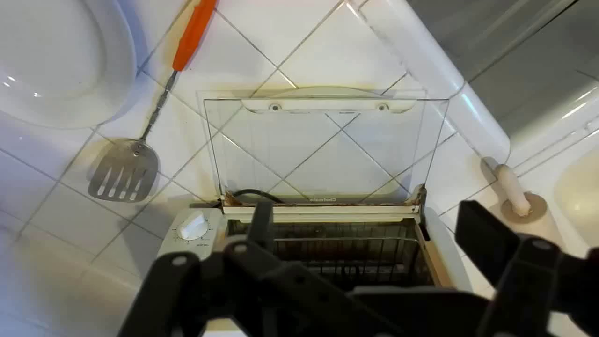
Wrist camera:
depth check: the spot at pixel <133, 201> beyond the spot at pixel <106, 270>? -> no
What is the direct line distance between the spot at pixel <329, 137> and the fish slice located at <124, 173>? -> 28.2 centimeters
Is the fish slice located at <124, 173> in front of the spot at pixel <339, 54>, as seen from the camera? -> no
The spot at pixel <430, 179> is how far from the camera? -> 49.2 centimeters
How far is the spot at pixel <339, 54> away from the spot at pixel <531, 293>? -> 33.9 centimeters
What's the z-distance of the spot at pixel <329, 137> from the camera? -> 44.4 centimeters
